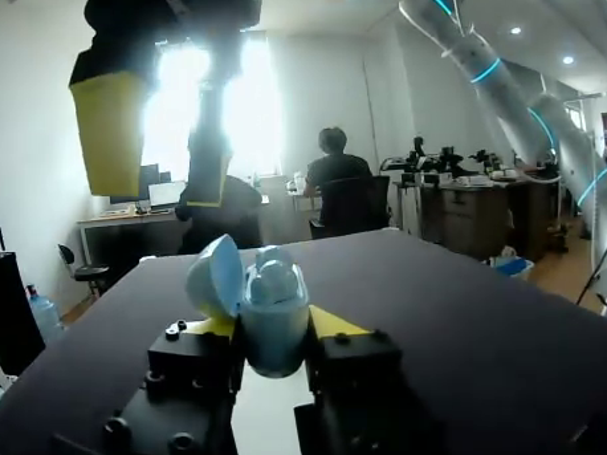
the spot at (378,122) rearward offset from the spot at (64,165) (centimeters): 116
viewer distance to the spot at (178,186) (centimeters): 209
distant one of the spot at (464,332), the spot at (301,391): spot at (464,332)
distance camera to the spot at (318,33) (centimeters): 251
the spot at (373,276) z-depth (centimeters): 45
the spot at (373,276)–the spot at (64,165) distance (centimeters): 248
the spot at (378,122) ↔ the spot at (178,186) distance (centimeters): 214
